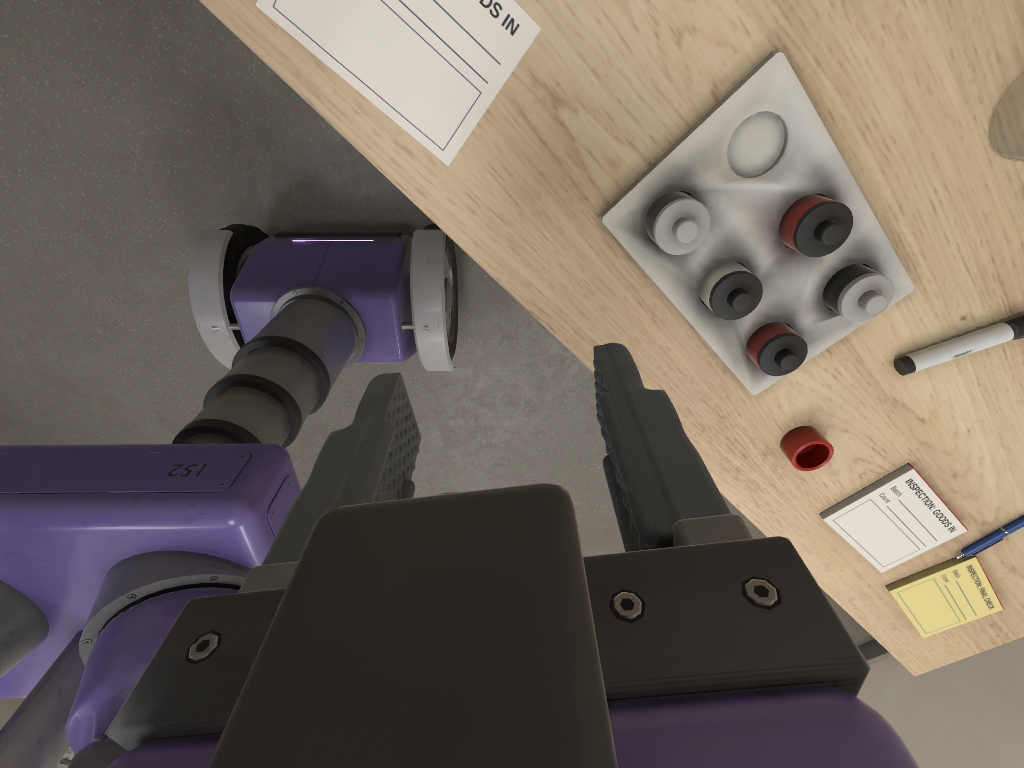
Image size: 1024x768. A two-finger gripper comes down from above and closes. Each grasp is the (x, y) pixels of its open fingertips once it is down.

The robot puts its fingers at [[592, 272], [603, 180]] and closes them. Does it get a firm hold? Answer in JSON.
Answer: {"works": false, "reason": "misses"}

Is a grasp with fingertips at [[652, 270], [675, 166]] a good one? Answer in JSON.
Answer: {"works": true}

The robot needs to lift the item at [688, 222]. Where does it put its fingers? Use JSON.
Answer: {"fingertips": [[646, 255], [704, 185]]}

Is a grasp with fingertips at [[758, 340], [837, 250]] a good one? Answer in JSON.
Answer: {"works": false, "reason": "finger_hits_object"}

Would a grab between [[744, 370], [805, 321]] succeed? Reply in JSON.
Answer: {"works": true}

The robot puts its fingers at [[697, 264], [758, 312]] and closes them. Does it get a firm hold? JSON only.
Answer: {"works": true}

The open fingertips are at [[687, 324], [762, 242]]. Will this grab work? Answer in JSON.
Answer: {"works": true}

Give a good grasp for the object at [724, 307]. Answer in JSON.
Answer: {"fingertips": [[699, 317], [759, 259]]}

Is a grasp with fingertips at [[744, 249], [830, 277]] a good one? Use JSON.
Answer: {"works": false, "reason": "slips"}

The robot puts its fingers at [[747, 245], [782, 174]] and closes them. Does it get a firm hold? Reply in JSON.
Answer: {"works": false, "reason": "misses"}

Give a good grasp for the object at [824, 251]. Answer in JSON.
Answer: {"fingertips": [[786, 262], [840, 184]]}

